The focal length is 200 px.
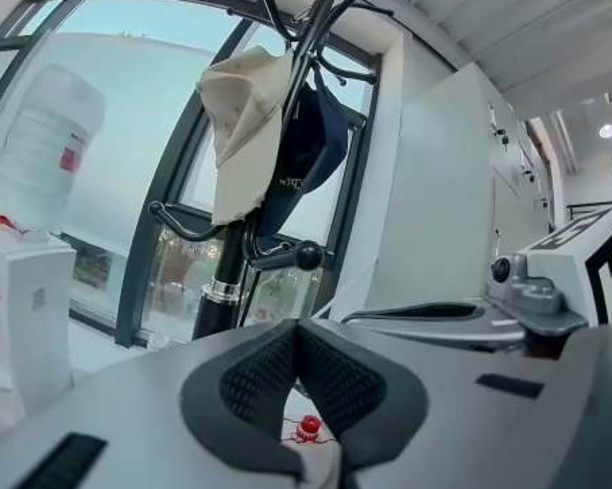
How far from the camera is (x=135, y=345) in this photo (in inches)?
28.71

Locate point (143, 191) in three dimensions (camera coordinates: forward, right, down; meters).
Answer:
(0.752, -0.745, -0.226)

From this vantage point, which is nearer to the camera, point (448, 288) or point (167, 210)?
point (448, 288)

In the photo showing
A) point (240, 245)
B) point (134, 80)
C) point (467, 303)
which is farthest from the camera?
point (134, 80)

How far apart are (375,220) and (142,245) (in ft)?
3.337

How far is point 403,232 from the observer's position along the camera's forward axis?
0.695 m

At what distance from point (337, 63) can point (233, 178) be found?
1.474 m

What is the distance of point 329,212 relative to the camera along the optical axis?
3.444ft

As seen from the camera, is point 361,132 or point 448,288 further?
point 361,132

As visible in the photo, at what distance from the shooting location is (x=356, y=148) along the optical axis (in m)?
1.054

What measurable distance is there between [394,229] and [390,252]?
8.9 centimetres

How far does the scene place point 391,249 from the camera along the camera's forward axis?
0.734 metres

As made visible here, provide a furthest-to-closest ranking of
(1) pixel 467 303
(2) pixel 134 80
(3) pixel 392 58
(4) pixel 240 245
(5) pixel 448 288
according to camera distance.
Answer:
(3) pixel 392 58, (2) pixel 134 80, (5) pixel 448 288, (4) pixel 240 245, (1) pixel 467 303

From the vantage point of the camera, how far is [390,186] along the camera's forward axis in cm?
81.6

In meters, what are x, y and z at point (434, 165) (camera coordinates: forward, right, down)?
(0.608, 0.449, -0.264)

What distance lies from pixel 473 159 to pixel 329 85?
997 mm

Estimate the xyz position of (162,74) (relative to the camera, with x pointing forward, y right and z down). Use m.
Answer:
(0.733, -0.787, -0.919)

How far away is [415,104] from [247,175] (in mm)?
950

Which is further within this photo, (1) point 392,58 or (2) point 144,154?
(1) point 392,58

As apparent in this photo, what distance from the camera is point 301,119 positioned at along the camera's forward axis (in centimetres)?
24.8

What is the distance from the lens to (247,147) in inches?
7.70

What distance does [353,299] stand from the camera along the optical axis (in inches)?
34.04

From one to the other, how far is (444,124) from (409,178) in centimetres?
24.0
